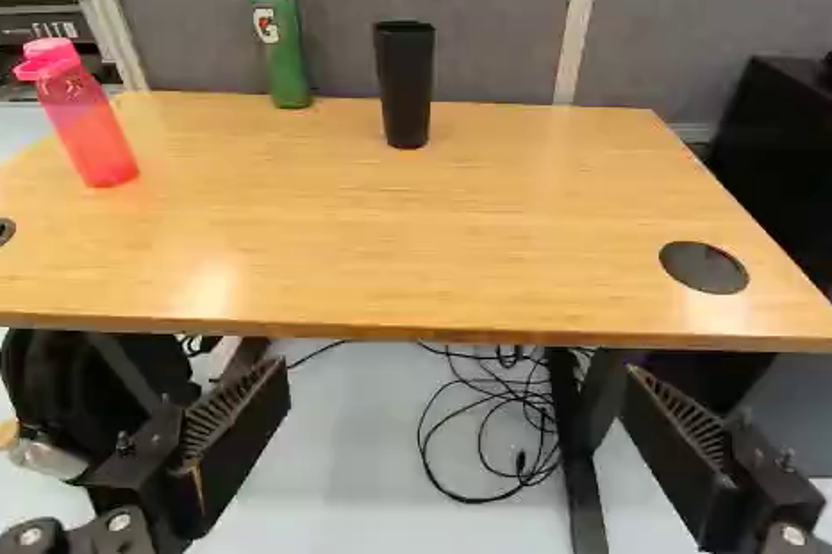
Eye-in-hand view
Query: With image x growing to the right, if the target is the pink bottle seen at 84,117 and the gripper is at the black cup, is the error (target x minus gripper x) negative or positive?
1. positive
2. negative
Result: 2
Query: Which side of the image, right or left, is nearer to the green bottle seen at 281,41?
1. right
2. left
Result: 2
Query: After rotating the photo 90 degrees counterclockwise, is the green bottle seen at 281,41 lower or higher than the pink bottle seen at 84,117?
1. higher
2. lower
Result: 1
